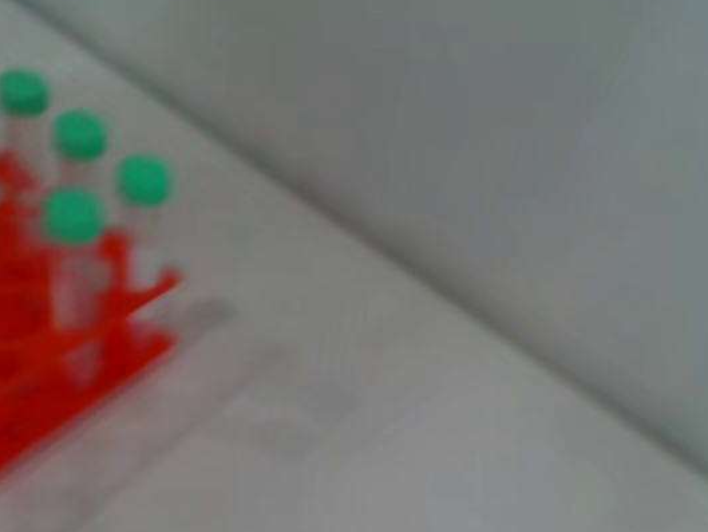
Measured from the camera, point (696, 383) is 46 cm away.
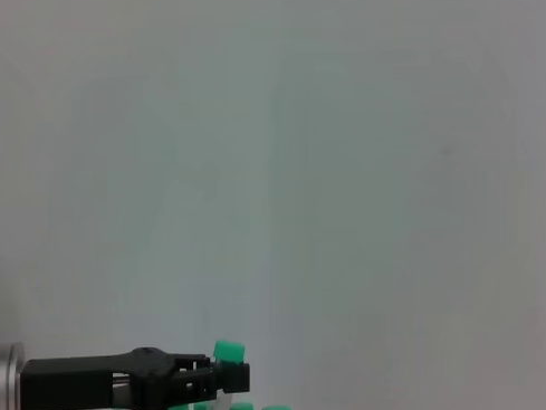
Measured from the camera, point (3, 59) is 98 cm away.
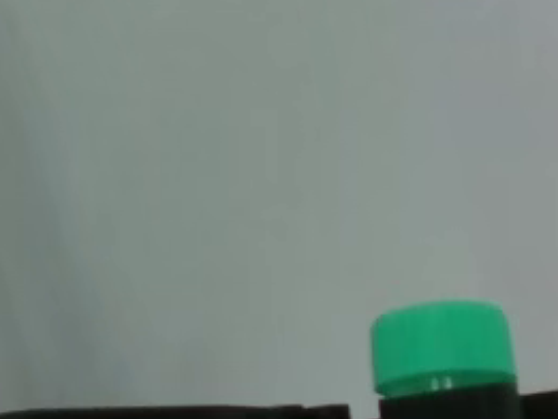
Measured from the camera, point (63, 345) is 107 cm away.
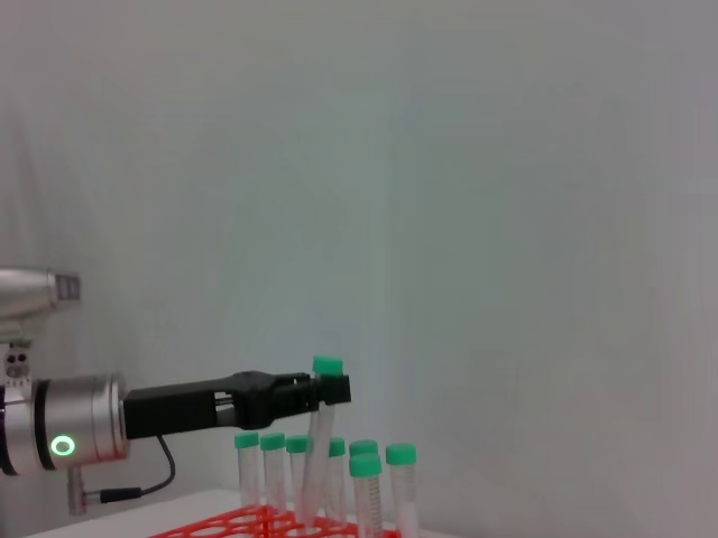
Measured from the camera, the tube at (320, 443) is 52 cm away.
